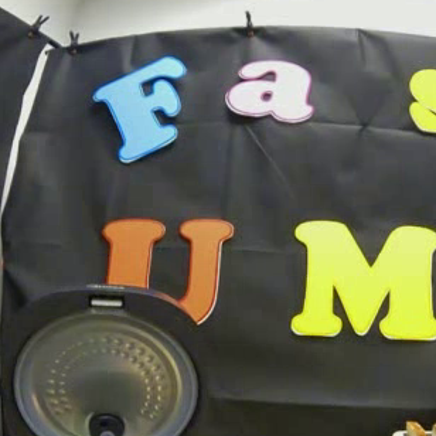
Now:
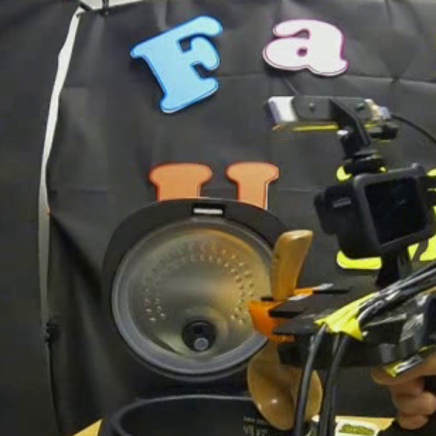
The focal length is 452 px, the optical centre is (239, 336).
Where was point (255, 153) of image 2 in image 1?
[211, 208]
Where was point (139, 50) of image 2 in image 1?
[101, 93]
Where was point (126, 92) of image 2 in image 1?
[88, 139]
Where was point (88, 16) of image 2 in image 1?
[56, 54]
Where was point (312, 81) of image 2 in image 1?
[275, 128]
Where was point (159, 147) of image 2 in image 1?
[115, 200]
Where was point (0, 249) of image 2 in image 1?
out of view
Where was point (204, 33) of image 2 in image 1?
[167, 75]
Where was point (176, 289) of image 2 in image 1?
[80, 380]
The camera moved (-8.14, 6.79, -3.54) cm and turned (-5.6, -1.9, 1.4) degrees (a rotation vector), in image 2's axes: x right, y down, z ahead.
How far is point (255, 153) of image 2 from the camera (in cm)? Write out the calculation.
In image 1: (211, 208)
Lens distortion: too large to triangulate
Depth by eye ~ 102.2 cm
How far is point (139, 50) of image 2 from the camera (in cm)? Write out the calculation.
In image 1: (101, 93)
Lens distortion: too large to triangulate
Depth by eye ~ 101.9 cm
